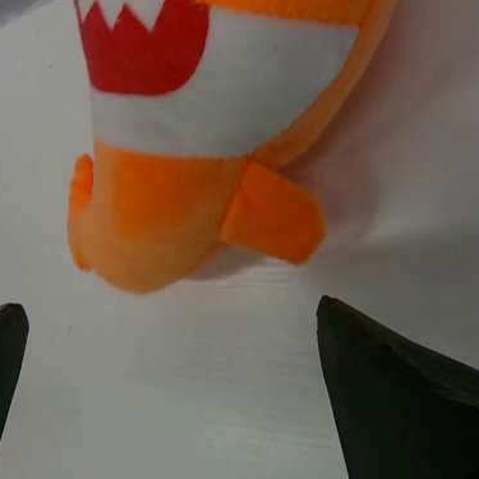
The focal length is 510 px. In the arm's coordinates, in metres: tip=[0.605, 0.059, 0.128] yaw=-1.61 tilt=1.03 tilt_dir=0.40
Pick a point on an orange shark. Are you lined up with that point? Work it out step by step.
Orange shark: pixel (229, 45)
Spot straight below the gripper: (298, 291)
Offset right in the image ≈ 0.022 m (measured in the arm's xy plane; from this camera angle, the point appears left of the landing spot)
Offset up in the image ≈ 0.073 m
Image right, in the arm's axes = (cos(yaw), sin(yaw)) = (cos(-1.61), sin(-1.61)) = (-0.039, -0.999)
Image up, in the arm's axes = (-sin(yaw), cos(yaw)) = (0.999, -0.039)
Move = offset right · image right + offset up · image up = 0.022 · (-0.039, -0.999) + 0.073 · (0.999, -0.039) = (0.072, -0.025) m
New position = tip + move = (0.605, 0.059) + (0.072, -0.025) = (0.677, 0.034) m
Length of the move = √(0.072² + (-0.025)²) = 0.076 m
Lined up (within 0.02 m)? 0.076 ≥ 0.02, so no
